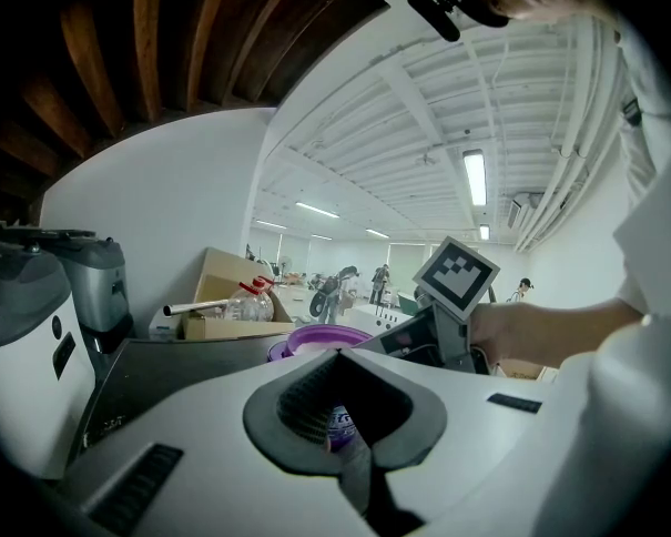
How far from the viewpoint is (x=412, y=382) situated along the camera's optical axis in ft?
0.207

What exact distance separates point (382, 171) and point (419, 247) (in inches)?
113.55

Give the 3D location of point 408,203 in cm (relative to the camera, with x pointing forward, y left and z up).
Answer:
(329.3, -156.7, 139.6)

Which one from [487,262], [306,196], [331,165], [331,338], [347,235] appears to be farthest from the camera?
[347,235]

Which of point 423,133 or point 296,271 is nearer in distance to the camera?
point 423,133

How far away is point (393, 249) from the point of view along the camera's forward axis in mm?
4704

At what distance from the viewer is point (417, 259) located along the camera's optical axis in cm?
445.0

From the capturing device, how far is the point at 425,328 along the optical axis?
15.4 centimetres

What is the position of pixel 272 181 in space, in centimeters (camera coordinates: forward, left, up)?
(308.0, 128.9, 177.8)

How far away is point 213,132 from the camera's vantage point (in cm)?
91.5

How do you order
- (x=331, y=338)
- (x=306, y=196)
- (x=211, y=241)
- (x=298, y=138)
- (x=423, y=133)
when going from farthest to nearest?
(x=306, y=196)
(x=298, y=138)
(x=423, y=133)
(x=211, y=241)
(x=331, y=338)

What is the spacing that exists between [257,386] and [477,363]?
19.2 centimetres

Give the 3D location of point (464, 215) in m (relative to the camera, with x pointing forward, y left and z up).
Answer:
(3.064, -2.829, 1.164)

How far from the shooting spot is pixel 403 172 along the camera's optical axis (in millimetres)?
2261

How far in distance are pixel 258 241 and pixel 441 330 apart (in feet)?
18.530

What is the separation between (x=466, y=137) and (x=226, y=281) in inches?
102.19

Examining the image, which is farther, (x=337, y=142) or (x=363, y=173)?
(x=363, y=173)

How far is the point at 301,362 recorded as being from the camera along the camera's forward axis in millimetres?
89

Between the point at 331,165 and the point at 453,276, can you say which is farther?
the point at 331,165

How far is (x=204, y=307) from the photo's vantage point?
0.625m

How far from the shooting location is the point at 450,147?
4.059 feet

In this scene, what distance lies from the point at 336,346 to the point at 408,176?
9.290ft

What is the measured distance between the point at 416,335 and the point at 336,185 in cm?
328.3
